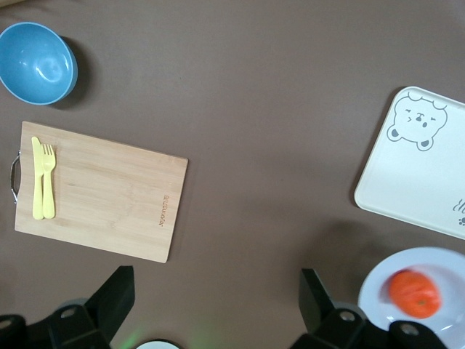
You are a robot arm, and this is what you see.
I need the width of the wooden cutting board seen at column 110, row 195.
It's about 325 mm across.
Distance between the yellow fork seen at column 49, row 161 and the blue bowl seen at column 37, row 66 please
roughly 179 mm
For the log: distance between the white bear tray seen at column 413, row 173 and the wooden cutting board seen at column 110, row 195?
Close to 641 mm.
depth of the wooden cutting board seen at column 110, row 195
585 mm or so.
